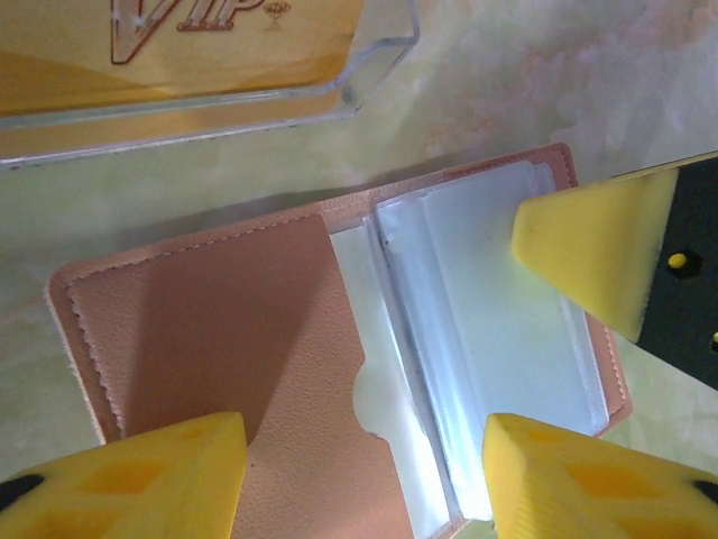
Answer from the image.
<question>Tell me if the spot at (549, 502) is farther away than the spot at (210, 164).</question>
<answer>Nope</answer>
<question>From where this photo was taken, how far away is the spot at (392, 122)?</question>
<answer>5.1 inches</answer>
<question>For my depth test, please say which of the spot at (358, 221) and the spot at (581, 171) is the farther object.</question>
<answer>The spot at (581, 171)</answer>
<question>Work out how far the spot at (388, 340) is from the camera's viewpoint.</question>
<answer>4.9 inches</answer>
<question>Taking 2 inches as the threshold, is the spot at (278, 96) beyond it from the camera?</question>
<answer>Yep</answer>
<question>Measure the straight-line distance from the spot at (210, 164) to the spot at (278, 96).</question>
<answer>0.9 inches</answer>
